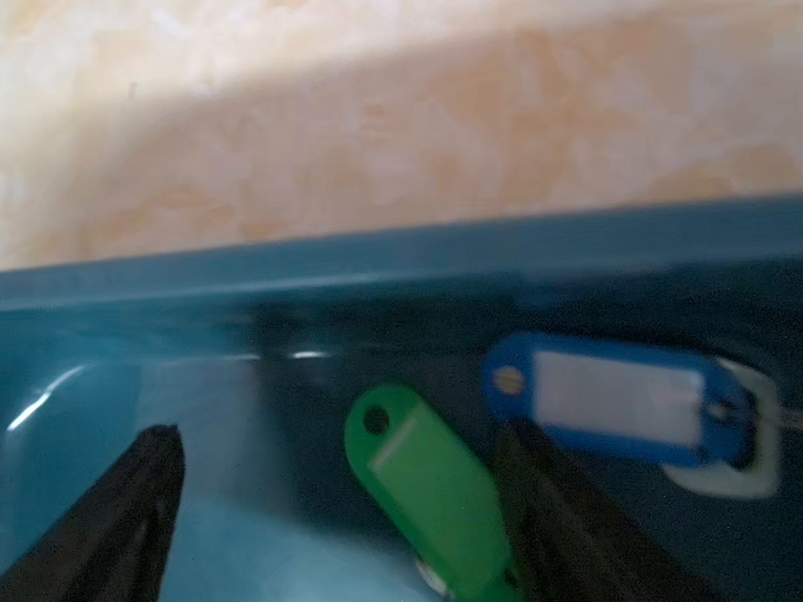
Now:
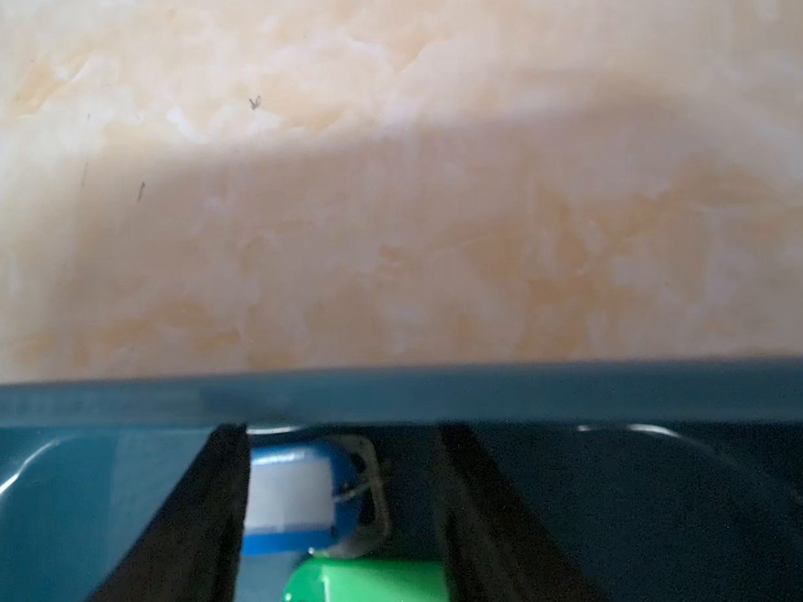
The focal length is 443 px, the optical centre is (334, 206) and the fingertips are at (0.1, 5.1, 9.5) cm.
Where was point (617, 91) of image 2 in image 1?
out of view
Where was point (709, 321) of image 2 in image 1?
[694, 130]
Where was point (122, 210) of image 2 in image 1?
[115, 111]
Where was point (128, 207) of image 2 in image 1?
[121, 107]
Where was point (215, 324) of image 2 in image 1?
[209, 202]
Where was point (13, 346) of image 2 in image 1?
[22, 249]
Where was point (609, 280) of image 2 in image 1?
[592, 104]
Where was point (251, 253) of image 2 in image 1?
[239, 132]
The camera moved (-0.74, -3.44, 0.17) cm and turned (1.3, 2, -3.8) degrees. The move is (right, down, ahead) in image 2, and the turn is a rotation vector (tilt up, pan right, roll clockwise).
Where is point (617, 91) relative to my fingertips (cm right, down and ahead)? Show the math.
Same point in image 1: out of view, so can't triangulate
Depth by eye ~ 12.1 cm
Right of the camera ~ 7.7 cm
Down from the camera ~ -2.9 cm
Offset = (right, down, depth) - fingertips = (7.7, -2.9, 12.1) - (0.1, 5.1, 9.5) = (7.6, -8.0, 2.6) cm
Is that point where the fingertips would close? no
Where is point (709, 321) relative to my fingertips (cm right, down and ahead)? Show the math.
Same point in image 1: (694, 130)
Lens distortion: small, but non-square pixels can throw off triangulation
Depth by eye ~ 10.5 cm
Right of the camera = (x - centre x) * depth / focal length = (709 - 334) * 10.5 / 443 = 8.9 cm
Down from the camera = (y - centre y) * depth / focal length = (321 - 206) * 10.5 / 443 = 2.7 cm
Offset = (right, down, depth) - fingertips = (8.9, 2.7, 10.5) - (0.1, 5.1, 9.5) = (8.8, -2.4, 1.0) cm
Is that point where the fingertips would close? no
